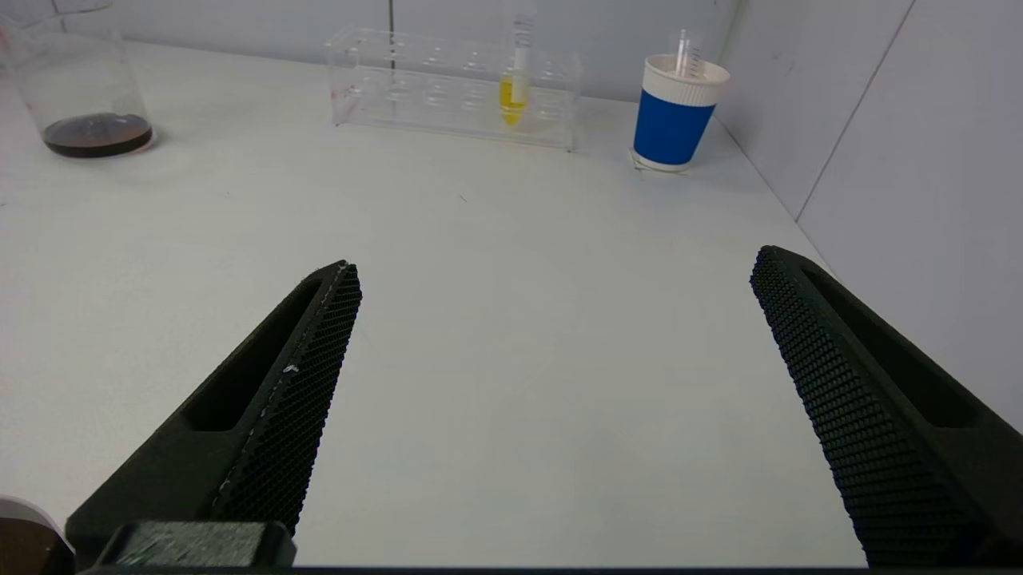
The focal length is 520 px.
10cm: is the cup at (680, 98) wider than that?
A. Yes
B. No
B
